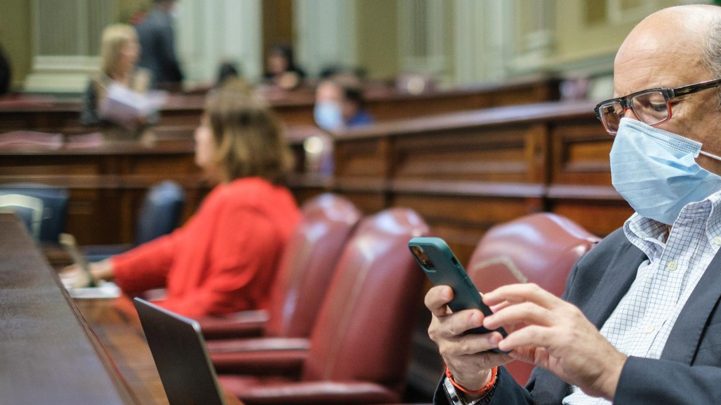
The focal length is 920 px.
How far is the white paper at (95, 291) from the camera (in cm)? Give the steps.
Edges: (67, 291), (121, 289)
True size: about 16.7 cm
Apparent size = sqrt((121 - 67)^2 + (291 - 289)^2) = 54 px
Depth = focal length * true size / apparent size = 920 * 16.7 / 54 = 284.5 cm
